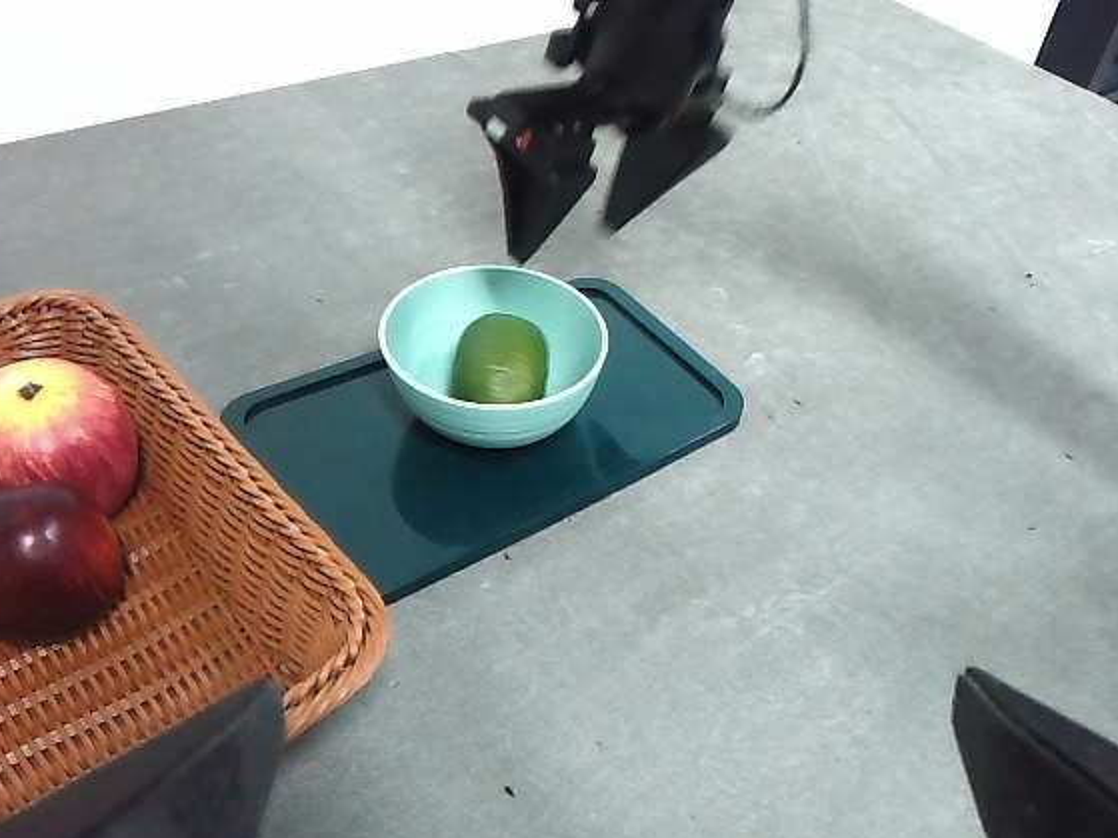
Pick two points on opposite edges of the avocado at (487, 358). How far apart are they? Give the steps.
Actual size ≈ 5.1 cm
Opposite edges: (455, 358), (549, 358)
Apparent size = 549 - 455 = 94 px
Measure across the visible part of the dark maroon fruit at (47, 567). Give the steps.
Actual size ≈ 6.5 cm
Opposite edges: (47, 485), (47, 643)
Apparent size = 643 - 485 = 158 px
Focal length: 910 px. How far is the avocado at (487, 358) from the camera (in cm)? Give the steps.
Distance = focal length * actual size / apparent size = 910 * 5.1 / 94 = 49.4 cm
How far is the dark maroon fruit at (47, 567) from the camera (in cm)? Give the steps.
Distance = focal length * actual size / apparent size = 910 * 6.5 / 158 = 37.4 cm
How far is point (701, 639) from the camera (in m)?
0.432
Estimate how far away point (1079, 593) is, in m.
0.477
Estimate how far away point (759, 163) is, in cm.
75.7
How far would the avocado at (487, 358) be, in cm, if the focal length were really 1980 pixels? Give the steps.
Distance = focal length * actual size / apparent size = 1980 * 5.1 / 94 = 107.4 cm
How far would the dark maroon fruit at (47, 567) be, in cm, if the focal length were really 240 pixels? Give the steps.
Distance = focal length * actual size / apparent size = 240 * 6.5 / 158 = 9.9 cm
